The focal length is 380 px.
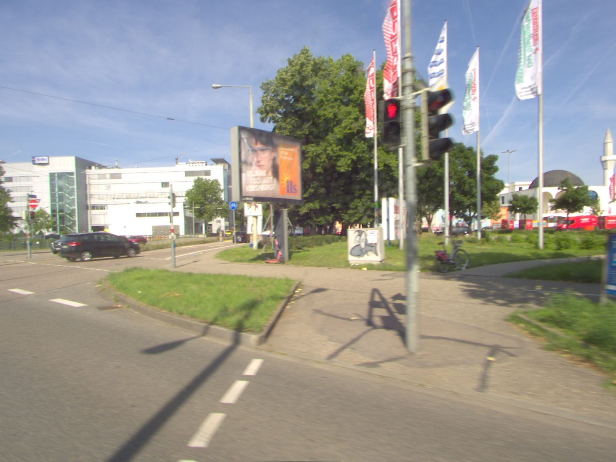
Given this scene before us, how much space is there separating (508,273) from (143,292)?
33.2 feet

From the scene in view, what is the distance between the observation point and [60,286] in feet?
36.3

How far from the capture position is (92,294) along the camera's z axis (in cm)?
973

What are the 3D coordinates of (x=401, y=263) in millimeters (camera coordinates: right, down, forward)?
(3440, 1166, 14015)

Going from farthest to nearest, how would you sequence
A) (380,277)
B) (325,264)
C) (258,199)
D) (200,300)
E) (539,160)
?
(539,160) > (258,199) > (325,264) > (380,277) > (200,300)

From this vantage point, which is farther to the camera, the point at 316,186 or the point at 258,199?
the point at 316,186

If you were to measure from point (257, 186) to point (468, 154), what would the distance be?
24.1m

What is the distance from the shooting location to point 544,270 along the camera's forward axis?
10855mm

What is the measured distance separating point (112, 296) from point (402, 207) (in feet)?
41.9

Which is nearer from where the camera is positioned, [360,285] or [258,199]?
[360,285]

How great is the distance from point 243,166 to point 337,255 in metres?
5.32

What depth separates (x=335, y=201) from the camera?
43.7 metres

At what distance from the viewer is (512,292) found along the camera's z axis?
338 inches

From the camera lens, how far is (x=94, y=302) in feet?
28.1

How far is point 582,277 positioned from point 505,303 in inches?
143

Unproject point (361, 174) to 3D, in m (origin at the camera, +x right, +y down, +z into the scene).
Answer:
(5.93, -6.01, 42.63)

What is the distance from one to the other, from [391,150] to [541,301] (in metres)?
4.96

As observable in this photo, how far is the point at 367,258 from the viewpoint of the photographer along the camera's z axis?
13534mm

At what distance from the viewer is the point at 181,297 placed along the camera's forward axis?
304 inches

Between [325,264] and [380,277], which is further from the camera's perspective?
[325,264]

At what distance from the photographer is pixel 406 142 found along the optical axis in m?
4.78

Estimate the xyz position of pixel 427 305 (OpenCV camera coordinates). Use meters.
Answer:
(2.31, 1.38, 7.37)

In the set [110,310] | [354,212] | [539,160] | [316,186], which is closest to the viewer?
[110,310]
